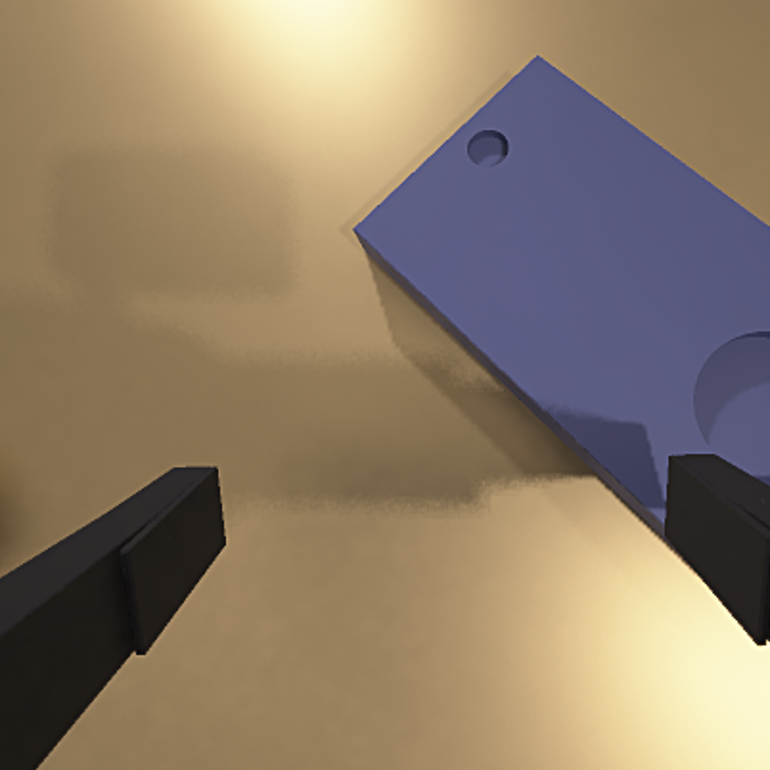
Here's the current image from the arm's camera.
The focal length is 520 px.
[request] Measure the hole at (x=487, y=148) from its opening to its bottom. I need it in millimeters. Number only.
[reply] 4
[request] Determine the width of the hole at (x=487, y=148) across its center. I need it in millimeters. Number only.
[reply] 13
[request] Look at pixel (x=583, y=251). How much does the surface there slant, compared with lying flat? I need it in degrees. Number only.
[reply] 0
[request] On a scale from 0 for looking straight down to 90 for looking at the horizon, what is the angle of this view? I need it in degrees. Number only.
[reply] 14
